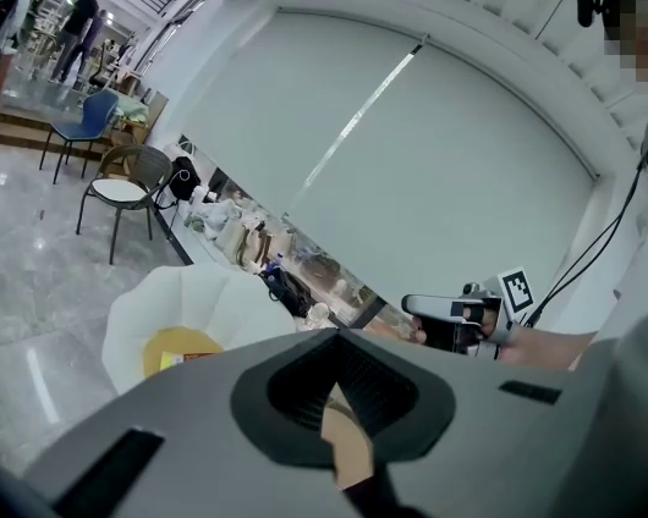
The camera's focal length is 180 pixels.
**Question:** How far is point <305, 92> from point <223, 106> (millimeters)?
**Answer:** ~862 millimeters

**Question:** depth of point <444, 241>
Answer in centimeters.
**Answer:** The camera is 93.6 centimeters from point <444, 241>.

